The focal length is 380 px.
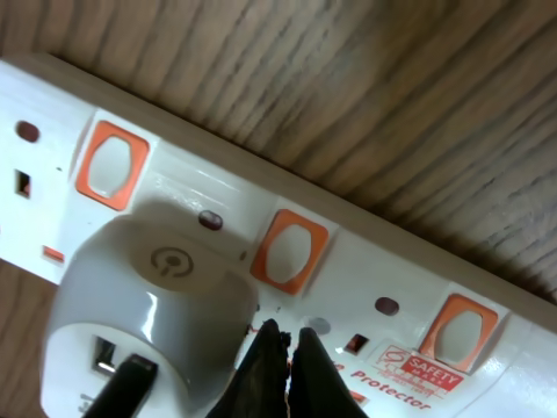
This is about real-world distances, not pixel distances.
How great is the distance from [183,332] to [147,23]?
0.085 m

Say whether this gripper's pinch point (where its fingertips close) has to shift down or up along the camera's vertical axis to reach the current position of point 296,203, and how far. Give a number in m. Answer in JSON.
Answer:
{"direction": "up", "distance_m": 0.036}

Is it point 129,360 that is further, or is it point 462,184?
point 462,184

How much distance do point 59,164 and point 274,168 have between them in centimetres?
6.0

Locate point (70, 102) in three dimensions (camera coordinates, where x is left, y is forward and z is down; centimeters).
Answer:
(5.5, 10.2, -2.8)

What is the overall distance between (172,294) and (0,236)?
80 mm

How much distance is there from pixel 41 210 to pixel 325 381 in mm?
99

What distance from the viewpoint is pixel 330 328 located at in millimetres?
113

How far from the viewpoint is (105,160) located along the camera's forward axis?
10.5cm

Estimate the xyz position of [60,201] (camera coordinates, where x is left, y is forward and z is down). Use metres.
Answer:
(0.063, 0.112, -0.002)

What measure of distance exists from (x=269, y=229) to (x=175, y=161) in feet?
0.103

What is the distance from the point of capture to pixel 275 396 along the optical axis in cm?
6.3

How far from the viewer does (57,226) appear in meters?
0.118

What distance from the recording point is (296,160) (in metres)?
0.118

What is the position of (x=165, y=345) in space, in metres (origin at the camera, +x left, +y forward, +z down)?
(0.024, 0.081, 0.029)

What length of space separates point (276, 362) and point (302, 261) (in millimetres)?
38

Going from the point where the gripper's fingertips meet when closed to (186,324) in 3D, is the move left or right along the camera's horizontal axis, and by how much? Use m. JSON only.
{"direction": "left", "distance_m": 0.024}

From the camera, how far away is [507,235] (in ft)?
0.375

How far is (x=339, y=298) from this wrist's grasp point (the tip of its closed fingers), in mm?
21

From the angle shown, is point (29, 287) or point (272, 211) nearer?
point (272, 211)

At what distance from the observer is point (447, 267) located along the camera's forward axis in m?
0.110

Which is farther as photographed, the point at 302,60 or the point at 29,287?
the point at 29,287

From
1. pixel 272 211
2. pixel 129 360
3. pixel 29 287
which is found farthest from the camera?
pixel 29 287

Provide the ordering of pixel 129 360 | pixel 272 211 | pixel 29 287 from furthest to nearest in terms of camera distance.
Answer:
1. pixel 29 287
2. pixel 272 211
3. pixel 129 360

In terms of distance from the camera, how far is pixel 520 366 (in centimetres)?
10.7

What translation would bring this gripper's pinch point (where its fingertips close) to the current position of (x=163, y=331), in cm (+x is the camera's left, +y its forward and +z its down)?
(2.9, -1.4, -0.8)

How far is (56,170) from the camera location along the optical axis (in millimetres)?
108
